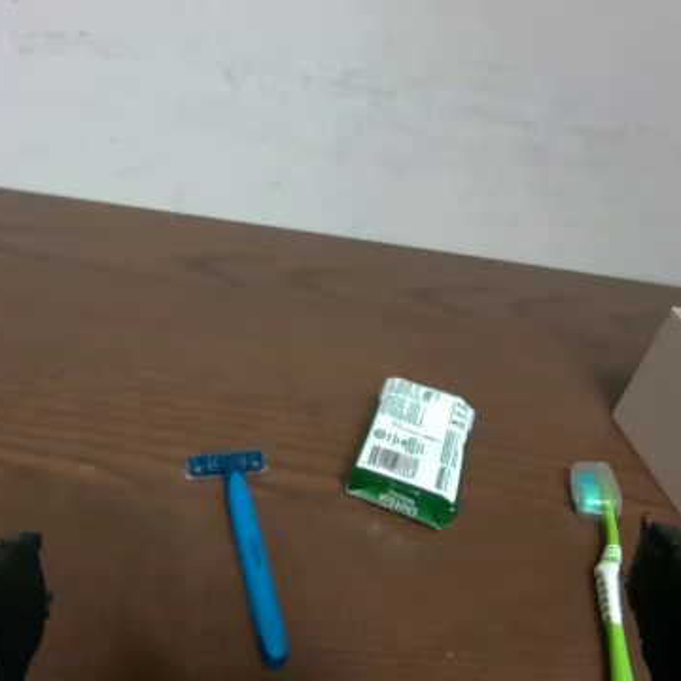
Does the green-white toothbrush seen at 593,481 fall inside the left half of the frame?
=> no
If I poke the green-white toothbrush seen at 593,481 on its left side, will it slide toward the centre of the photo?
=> no
